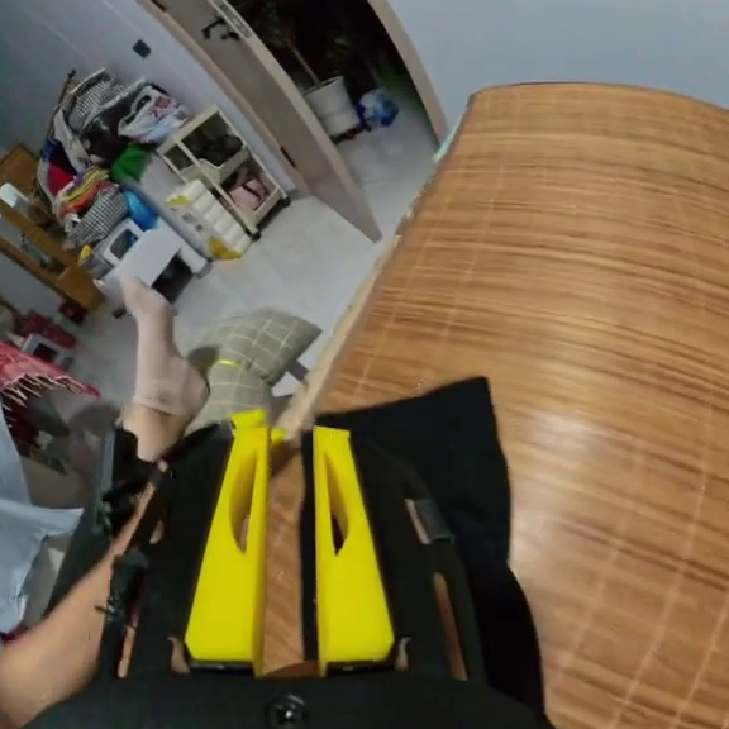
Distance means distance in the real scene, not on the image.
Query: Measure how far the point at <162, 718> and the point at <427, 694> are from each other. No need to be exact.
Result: 0.04 m
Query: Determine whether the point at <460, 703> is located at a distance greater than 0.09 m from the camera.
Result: Nope
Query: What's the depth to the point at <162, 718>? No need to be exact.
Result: 0.03 m
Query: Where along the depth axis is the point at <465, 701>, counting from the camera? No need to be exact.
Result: 0.04 m
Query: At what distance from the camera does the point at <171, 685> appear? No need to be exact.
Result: 0.03 m
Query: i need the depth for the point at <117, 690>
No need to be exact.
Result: 0.03 m
